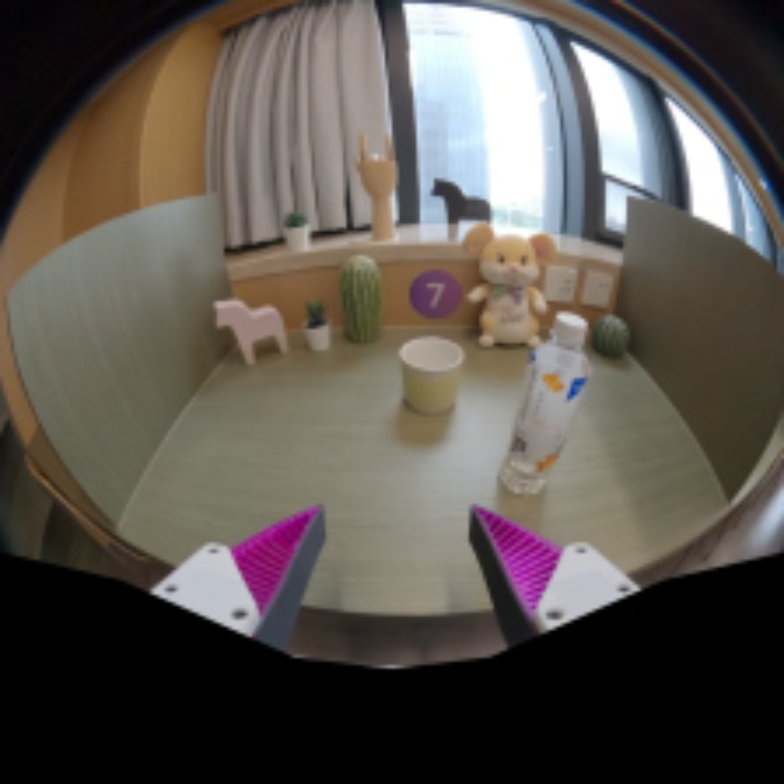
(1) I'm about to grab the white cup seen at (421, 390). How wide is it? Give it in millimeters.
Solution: 78mm
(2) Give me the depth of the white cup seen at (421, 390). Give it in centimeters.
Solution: 43.5cm
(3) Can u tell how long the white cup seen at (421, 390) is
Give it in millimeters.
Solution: 117mm
